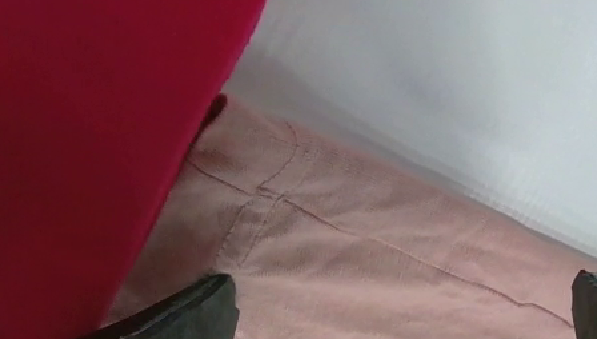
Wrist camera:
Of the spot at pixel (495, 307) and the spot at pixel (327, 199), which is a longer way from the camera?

spot at pixel (495, 307)

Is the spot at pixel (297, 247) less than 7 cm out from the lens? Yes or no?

no

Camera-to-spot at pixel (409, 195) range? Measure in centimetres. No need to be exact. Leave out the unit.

17

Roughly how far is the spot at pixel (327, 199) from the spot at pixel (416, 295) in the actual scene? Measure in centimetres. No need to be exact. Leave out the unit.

5

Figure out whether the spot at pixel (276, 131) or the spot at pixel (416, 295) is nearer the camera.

spot at pixel (276, 131)

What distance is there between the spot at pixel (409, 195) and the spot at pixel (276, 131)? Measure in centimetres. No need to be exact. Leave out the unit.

5

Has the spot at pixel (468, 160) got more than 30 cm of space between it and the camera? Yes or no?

no

